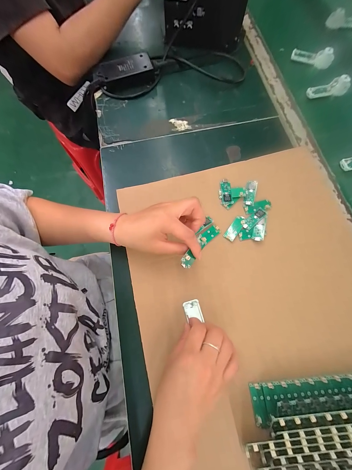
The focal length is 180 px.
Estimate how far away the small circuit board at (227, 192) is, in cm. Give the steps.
Endpoints: (223, 179), (227, 203)
Actual span ≈ 4.6 cm
Apparent span = sqrt((227 - 223)^2 + (203 - 179)^2) = 24 px
Distance = focal length * actual span / apparent span = 180 * 4.6 / 24 = 34.5 cm
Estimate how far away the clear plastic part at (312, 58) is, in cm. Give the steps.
Endpoints: (290, 59), (334, 57)
Actual span ≈ 10.9 cm
Apparent span = sqrt((334 - 290)^2 + (59 - 57)^2) = 44 px
Distance = focal length * actual span / apparent span = 180 * 10.9 / 44 = 44.6 cm
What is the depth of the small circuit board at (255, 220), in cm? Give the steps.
Endpoints: (242, 229), (263, 209)
Actual span ≈ 5.1 cm
Apparent span = sqrt((263 - 242)^2 + (229 - 209)^2) = 29 px
Distance = focal length * actual span / apparent span = 180 * 5.1 / 29 = 31.7 cm
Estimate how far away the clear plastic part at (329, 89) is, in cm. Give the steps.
Endpoints: (306, 97), (351, 80)
Actual span ≈ 10.9 cm
Apparent span = sqrt((351 - 306)^2 + (97 - 80)^2) = 48 px
Distance = focal length * actual span / apparent span = 180 * 10.9 / 48 = 40.9 cm
